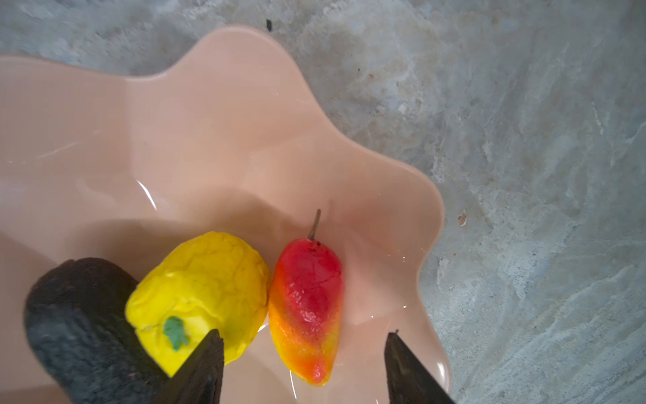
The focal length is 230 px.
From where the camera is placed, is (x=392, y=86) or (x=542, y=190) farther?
(x=542, y=190)

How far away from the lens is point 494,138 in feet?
0.57

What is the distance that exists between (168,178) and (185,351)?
92 mm

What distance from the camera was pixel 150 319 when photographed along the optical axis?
0.361ft

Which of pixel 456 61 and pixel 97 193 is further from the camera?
pixel 456 61

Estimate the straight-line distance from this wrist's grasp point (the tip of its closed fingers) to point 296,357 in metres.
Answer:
0.04

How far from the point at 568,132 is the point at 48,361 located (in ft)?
1.16

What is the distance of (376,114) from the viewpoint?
0.530 ft

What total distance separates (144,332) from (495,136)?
25.5 cm

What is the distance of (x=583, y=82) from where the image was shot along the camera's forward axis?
0.17 m

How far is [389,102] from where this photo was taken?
0.16 metres

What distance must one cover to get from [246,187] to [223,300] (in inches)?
2.51

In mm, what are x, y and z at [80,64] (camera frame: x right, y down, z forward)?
(-144, -86, 140)

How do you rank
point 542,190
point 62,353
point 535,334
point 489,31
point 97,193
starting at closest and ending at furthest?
1. point 62,353
2. point 97,193
3. point 489,31
4. point 542,190
5. point 535,334

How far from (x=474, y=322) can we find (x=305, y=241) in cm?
17.1

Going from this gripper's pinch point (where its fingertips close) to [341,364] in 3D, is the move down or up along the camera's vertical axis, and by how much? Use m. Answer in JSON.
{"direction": "down", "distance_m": 0.054}

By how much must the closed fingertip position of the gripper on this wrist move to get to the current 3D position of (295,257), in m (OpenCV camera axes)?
(-0.010, -0.026, 0.039)

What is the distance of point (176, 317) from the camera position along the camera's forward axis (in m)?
0.11

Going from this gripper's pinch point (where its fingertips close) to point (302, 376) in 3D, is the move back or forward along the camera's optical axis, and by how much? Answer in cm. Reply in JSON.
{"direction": "forward", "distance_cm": 3.7}

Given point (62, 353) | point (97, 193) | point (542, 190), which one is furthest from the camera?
point (542, 190)

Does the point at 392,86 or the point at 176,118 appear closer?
the point at 176,118

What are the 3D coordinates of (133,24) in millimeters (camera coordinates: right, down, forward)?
(-111, -109, 140)

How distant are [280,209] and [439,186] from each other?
0.401ft

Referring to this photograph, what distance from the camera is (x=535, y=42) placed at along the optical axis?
165 millimetres

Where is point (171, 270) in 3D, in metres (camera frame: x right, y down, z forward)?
(-0.071, 0.027, 0.113)

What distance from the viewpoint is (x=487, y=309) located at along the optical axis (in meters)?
0.20

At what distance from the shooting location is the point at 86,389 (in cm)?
10.7
